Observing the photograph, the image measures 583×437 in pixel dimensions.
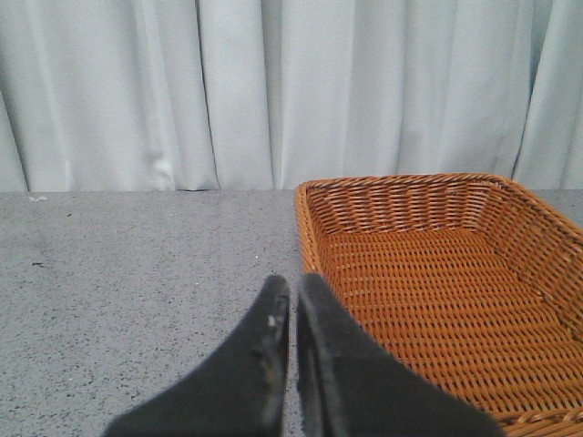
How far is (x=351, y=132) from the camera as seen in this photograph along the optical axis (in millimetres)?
623

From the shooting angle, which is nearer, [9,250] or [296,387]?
[296,387]

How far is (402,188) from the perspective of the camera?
19.84 inches

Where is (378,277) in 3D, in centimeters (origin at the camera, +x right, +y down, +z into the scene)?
(8.1, 7.2, 42.3)

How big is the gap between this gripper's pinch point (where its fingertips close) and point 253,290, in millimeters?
314

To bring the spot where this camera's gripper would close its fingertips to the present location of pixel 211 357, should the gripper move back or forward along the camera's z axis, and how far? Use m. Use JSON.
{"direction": "back", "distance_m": 0.044}

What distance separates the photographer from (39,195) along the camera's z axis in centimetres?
64.5

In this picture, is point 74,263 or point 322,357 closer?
point 322,357

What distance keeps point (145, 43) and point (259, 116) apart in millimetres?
168

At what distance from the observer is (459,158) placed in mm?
629

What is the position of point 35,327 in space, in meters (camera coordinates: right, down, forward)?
(-0.214, 0.106, 0.379)

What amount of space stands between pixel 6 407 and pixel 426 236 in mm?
402

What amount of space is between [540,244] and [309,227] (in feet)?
0.693

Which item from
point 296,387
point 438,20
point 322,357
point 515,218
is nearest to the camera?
point 322,357

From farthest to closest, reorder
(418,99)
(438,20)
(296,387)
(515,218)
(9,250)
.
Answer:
1. (418,99)
2. (438,20)
3. (9,250)
4. (515,218)
5. (296,387)

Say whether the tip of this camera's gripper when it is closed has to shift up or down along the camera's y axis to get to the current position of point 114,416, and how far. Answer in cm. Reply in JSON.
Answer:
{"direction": "down", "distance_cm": 10.8}

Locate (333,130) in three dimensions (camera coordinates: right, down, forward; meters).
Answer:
(0.058, -0.097, 0.622)

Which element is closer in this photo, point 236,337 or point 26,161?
point 236,337

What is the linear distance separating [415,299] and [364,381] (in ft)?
1.134

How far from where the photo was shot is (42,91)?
2.001 feet

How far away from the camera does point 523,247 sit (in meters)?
0.430

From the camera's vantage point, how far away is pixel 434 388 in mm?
64

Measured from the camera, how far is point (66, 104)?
0.608m

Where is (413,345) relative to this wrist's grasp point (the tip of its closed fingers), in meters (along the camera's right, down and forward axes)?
(0.091, 0.076, 0.222)

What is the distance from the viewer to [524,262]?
0.420 meters

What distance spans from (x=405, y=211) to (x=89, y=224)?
1.253 feet

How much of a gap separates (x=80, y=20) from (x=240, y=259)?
1.198ft
